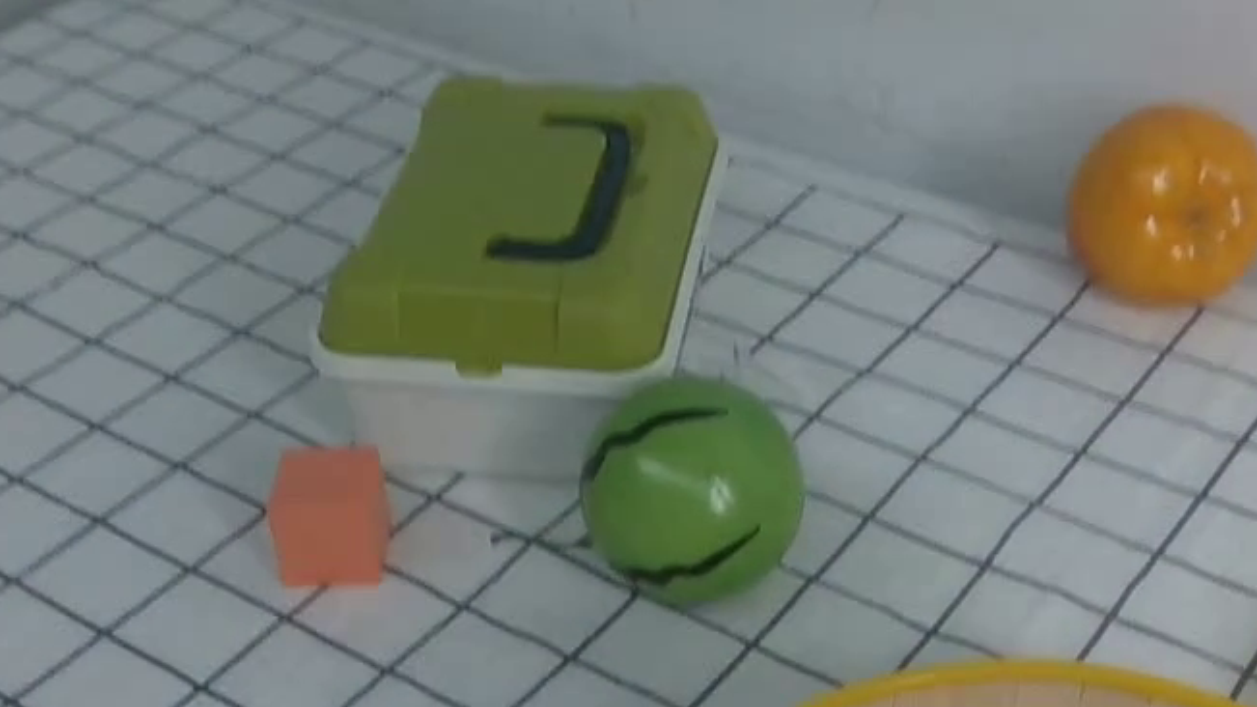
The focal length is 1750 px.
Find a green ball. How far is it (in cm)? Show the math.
Position in the image: (690, 466)
Edge pixels: (660, 381), (721, 595)
Span in the image = sqrt((721 - 660)**2 + (595 - 381)**2) = 223 px
True span ~ 7.0 cm
Depth = focal length * true span / span in the image = 1750 * 7.0 / 223 = 54.9 cm
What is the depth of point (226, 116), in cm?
82.5
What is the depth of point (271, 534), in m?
0.586
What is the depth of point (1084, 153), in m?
0.720
